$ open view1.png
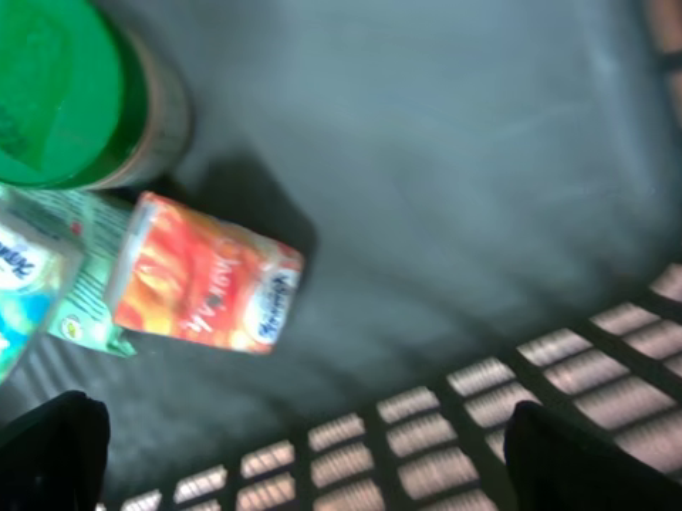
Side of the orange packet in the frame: left.
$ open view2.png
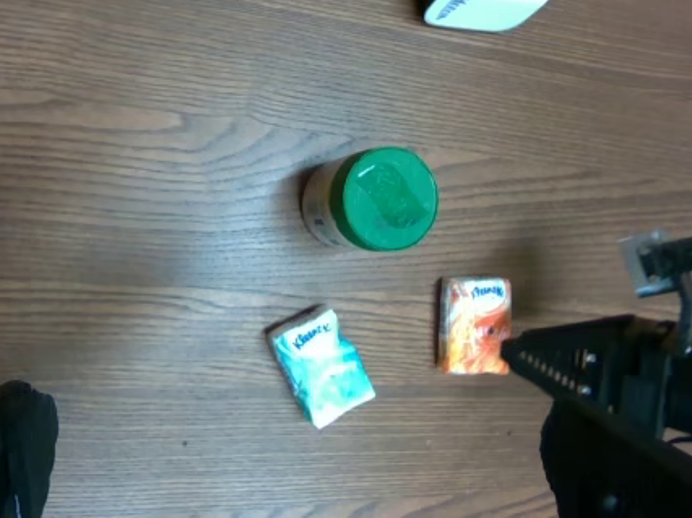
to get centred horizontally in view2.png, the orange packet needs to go left.
